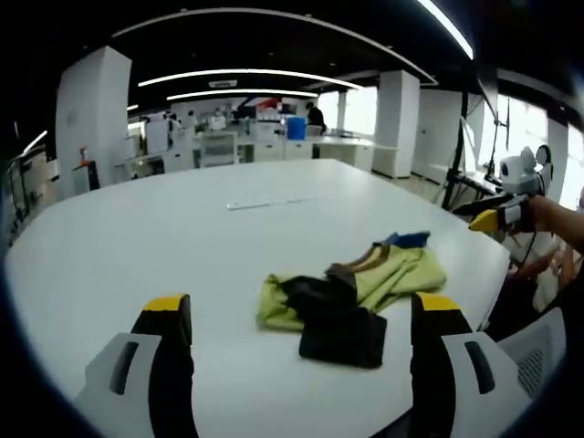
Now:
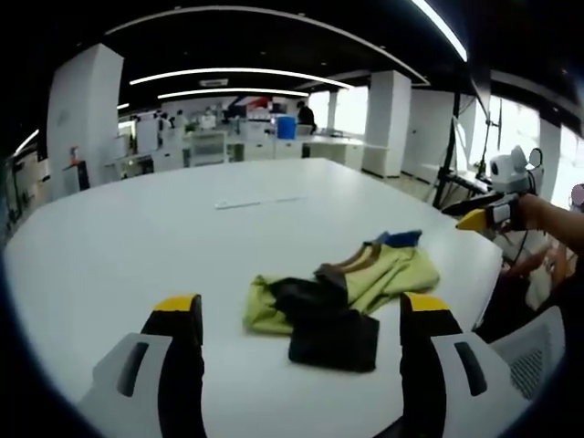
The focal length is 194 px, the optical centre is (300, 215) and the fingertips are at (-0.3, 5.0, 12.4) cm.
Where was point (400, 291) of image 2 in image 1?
[408, 291]
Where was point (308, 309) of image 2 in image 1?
[319, 307]
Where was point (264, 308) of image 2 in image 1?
[276, 305]
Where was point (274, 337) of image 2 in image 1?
[285, 333]
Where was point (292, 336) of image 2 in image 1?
[303, 332]
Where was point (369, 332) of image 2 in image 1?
[377, 330]
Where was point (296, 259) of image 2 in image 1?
[307, 258]
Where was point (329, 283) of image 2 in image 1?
[340, 282]
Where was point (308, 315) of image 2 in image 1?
[319, 312]
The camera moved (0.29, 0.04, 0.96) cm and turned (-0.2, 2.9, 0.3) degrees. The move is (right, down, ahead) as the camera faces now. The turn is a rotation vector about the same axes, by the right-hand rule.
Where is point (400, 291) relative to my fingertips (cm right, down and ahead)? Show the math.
Match in image 1: (408, 291)
Lens distortion: too large to triangulate
Depth by eye ≈ 26.4 cm
Right of the camera ≈ 16.0 cm
Down from the camera ≈ 12.2 cm
From the fingertips = (right, down, depth) - fingertips = (16.0, 12.2, 26.4) - (-0.3, 5.0, 12.4) = (16.3, 7.2, 14.0) cm
Would the fingertips close on that exact spot? no
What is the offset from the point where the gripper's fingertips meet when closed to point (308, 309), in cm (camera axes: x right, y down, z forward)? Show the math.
Match in image 1: (319, 307)
Lens distortion: small
Without the rotation = (319, 307) rotated by (0.2, -2.9, -0.3) degrees = (310, 306)
Disparity in y = 306 - 309 = -3 px, too small to triangulate
Depth by eye ≈ 21.4 cm
Right of the camera ≈ 1.1 cm
Down from the camera ≈ 11.3 cm
From the fingertips = (right, down, depth) - fingertips = (1.1, 11.3, 21.4) - (-0.3, 5.0, 12.4) = (1.4, 6.3, 9.0) cm
Would the fingertips close on that exact spot? no
